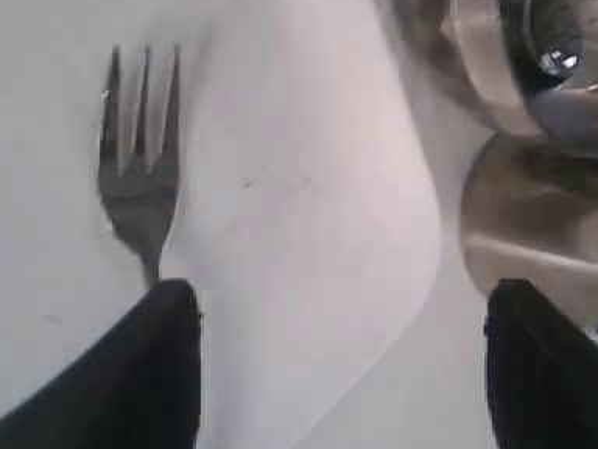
[INFO] the fork located at (142,167) L/R of the fingertips: left
[INFO] the fork located at (142,167) offset from the fingertips along pointing direction (mm): 83
